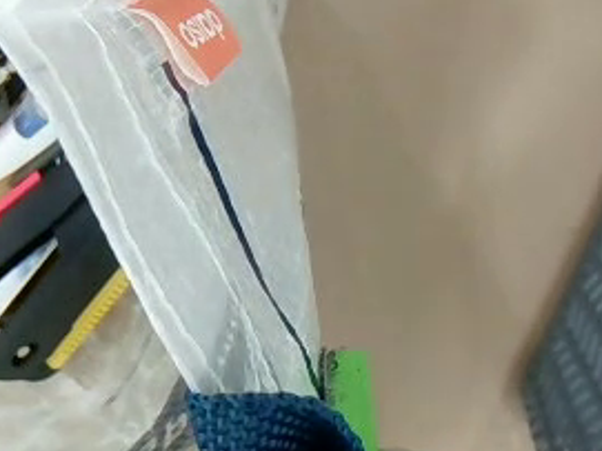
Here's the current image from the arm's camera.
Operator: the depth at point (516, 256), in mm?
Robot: 368
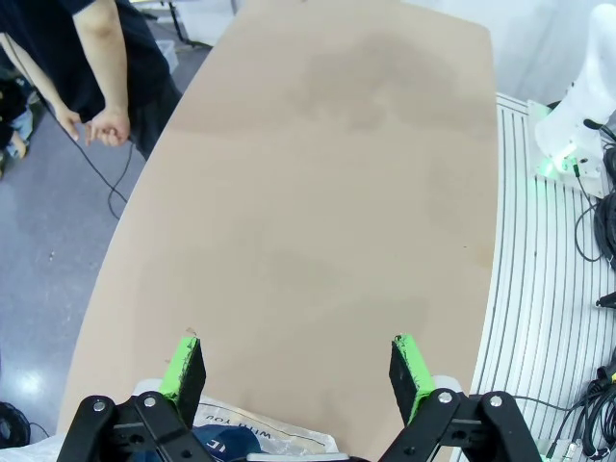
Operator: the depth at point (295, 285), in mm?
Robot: 481
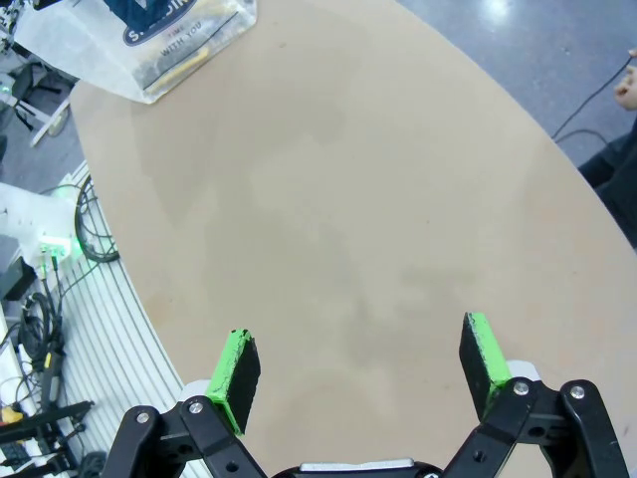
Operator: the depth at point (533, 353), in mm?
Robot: 366
